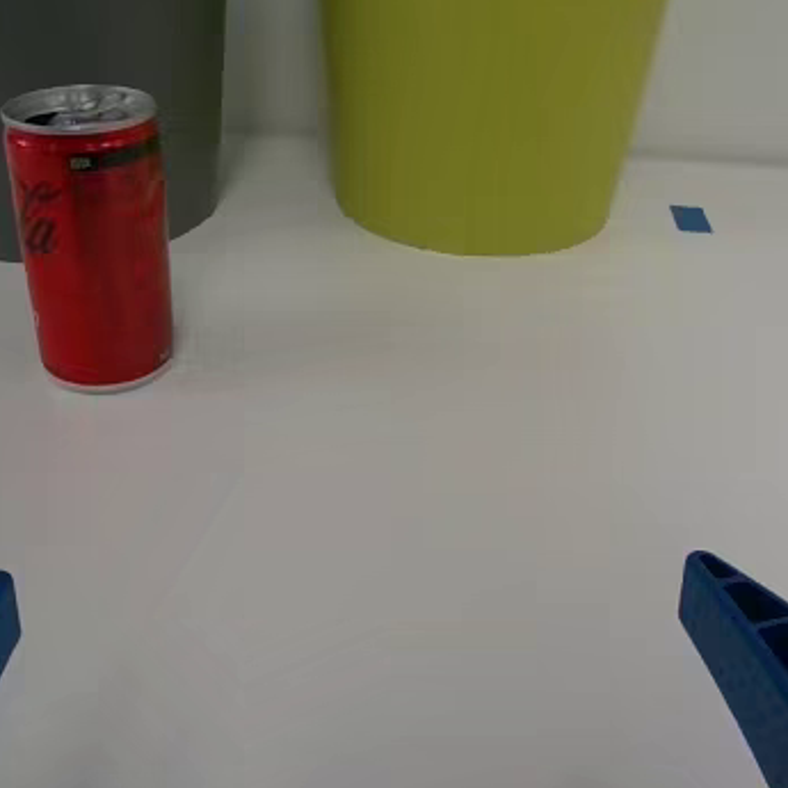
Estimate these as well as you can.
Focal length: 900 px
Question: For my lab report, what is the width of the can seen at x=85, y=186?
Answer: 5.0 cm wide.

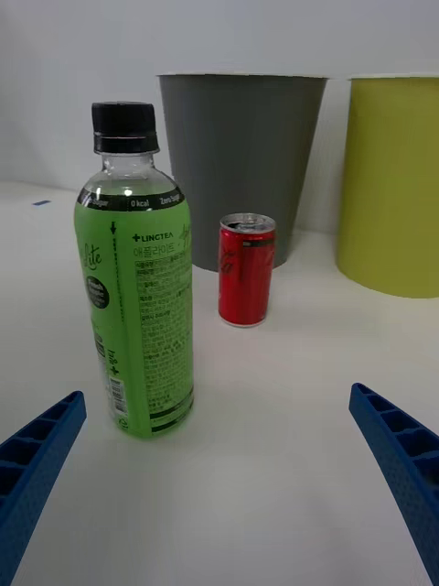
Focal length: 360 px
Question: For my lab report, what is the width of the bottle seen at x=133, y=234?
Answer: 5.9 cm wide.

